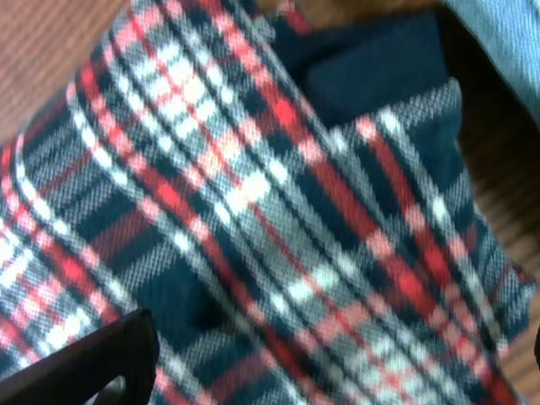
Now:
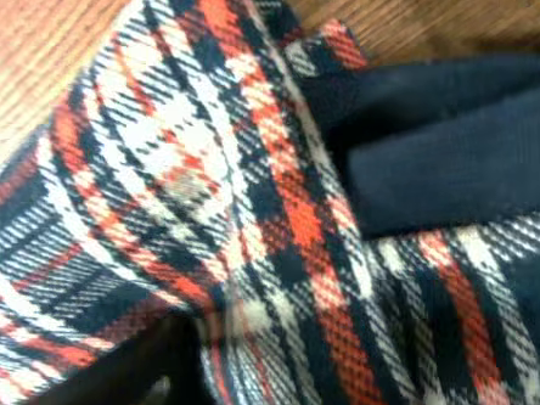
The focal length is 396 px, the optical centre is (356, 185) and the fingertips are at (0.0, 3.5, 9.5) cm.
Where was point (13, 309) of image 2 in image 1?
[39, 213]
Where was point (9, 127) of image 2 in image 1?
[1, 109]
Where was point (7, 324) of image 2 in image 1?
[35, 227]
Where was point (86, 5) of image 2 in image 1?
[66, 1]
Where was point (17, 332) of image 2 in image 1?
[41, 235]
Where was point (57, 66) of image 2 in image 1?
[44, 52]
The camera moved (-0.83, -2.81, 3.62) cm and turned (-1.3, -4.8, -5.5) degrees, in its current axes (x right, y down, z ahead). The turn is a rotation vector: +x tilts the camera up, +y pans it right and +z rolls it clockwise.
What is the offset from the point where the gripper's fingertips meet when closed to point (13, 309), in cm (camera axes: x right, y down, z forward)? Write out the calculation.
In image 1: (39, 213)
Lens distortion: small
Without the rotation = (39, 213) rotated by (1.3, 4.8, 5.5) degrees = (90, 175)
Disparity in y = 175 − 309 = -134 px
Pixels from centre = 175 − 185 = -10 px
Depth = (focal length × move down − pixels from centre × move ahead) ÷ disparity = (396 × (-2.81) − (-10) × 3.62) ÷ (-134) = (-1112.76 − (-36.2)) ÷ (-134) = -1076.56 ÷ (-134) = 8.0 cm
Right of the camera = (x − centre x) × depth ÷ focal length = (13 − 356) × 8.0 ÷ 396 = -6.9 cm
Down from the camera = (y − centre y) × depth ÷ focal length = (309 − 185) × 8.0 ÷ 396 = 2.5 cm
Offset = (right, down, depth) − fingertips = (-6.9, 2.5, 8.0) − (0.0, 3.5, 9.5) = (-6.9, -1.0, -1.5) cm
If I closed now, would that point be between the fingertips? no
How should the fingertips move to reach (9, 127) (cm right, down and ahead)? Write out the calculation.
In image 1: (1, 109)
Lens distortion: small
Without the rotation = (1, 109) rotated by (1.3, 4.8, 5.5) degrees = (64, 75)
Disparity in x = 64 − 9 = 55 px
Pixels from centre = 64 − 356 = -292 px
Depth = (focal length × move right − pixels from centre × move ahead) ÷ disparity = (396 × (-0.83) − (-292) × 3.62) ÷ 55 = (-328.68 − (-1057.04)) ÷ 55 = 728.36 ÷ 55 = 13.2 cm
Right of the camera ≈ -11.7 cm
Down from the camera ≈ -2.0 cm
Offset = (right, down, depth) − fingertips = (-11.7, -2.0, 13.2) − (0.0, 3.5, 9.5) = (-11.7, -5.5, 3.7) cm
If I closed now, would that point be between the fingertips? no
